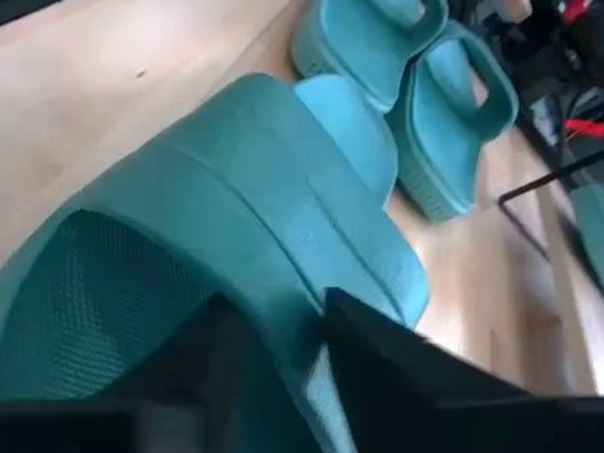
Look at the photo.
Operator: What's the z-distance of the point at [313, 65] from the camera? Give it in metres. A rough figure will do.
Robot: 0.27m.
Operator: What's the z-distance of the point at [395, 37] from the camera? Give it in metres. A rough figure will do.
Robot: 0.37m.
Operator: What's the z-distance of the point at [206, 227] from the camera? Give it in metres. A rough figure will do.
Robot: 0.09m.
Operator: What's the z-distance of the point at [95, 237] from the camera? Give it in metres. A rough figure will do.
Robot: 0.10m.
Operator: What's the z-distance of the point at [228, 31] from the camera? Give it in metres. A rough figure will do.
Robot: 0.25m.
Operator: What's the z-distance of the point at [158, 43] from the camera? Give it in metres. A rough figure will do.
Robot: 0.20m.
